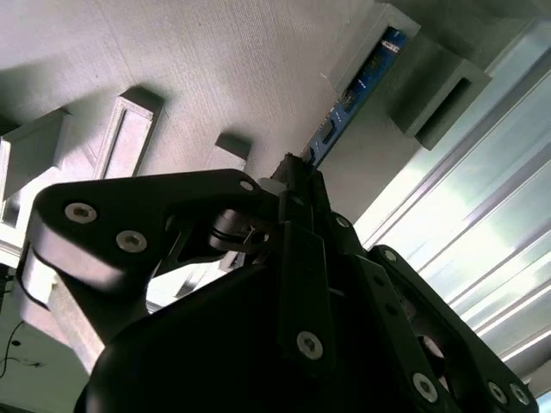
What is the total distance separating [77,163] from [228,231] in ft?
0.391

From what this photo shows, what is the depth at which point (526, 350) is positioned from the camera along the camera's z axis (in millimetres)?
257

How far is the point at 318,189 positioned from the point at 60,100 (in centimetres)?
13.2

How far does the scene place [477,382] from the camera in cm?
8.3

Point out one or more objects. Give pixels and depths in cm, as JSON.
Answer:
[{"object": "fixture", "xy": [360, 52], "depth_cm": 12.6}, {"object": "ram", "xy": [344, 108], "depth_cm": 14.3}]

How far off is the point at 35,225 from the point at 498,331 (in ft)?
0.962

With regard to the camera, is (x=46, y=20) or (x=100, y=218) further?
(x=46, y=20)

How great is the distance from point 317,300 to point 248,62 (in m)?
0.114

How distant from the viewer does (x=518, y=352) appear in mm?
259

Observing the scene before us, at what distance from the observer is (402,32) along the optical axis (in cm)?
12.1

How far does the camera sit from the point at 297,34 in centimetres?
14.5

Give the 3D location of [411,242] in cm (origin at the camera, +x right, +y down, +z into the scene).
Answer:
(8.3, 2.3, 20.8)

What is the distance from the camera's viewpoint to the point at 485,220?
19.8 centimetres

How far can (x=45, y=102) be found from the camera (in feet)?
0.543

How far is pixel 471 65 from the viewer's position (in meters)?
0.127

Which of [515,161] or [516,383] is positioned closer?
[516,383]

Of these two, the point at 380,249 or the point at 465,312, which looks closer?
the point at 380,249

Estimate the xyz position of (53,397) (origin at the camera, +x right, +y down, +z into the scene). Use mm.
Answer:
(-1129, 994, 1724)
